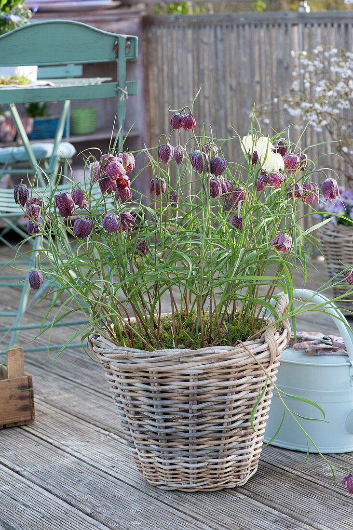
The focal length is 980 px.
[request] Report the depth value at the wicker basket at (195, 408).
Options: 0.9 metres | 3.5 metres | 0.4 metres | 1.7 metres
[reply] 1.7 metres
